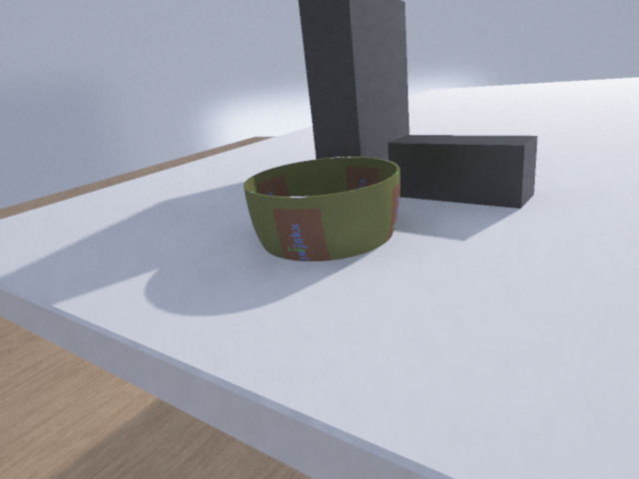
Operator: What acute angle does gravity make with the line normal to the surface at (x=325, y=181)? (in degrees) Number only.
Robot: 85
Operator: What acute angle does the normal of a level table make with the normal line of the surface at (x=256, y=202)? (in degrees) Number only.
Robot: 89
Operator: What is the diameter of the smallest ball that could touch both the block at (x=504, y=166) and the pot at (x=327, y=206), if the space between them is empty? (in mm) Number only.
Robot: 40
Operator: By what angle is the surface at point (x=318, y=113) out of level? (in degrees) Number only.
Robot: 90
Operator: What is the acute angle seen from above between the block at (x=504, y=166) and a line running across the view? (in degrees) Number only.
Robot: 37
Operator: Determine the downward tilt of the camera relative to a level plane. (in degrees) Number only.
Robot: 21
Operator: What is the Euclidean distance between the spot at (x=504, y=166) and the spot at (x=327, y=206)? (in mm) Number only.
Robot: 144
